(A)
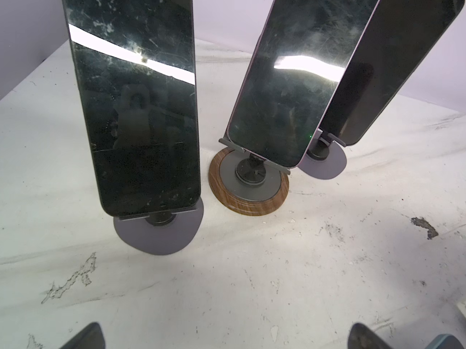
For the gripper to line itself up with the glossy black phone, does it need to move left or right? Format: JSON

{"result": "left"}

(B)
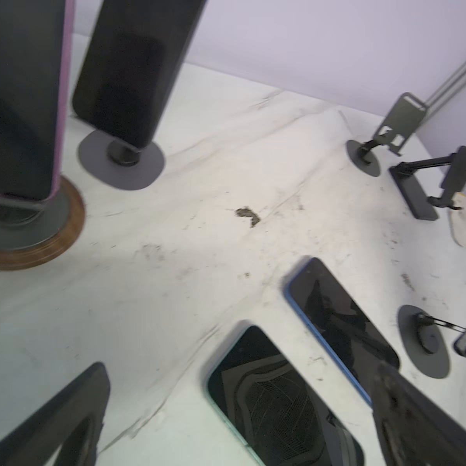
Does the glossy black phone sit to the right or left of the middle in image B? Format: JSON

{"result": "left"}

